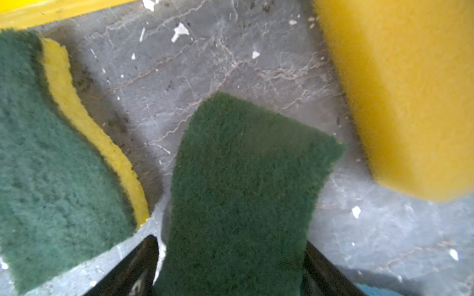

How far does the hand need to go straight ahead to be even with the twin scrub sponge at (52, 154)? 0.5 centimeters
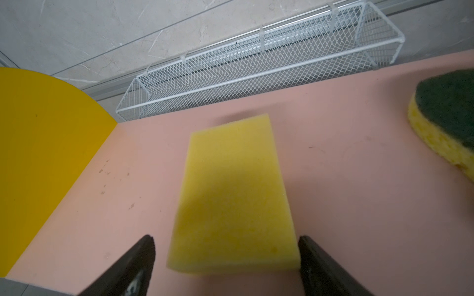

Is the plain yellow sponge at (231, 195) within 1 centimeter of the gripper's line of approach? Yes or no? no
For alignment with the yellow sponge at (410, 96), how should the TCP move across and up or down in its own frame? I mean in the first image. right 7.6 centimeters, up 7.5 centimeters
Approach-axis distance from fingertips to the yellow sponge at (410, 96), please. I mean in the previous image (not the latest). 0.9 centimeters
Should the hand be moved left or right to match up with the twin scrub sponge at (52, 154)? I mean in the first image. left
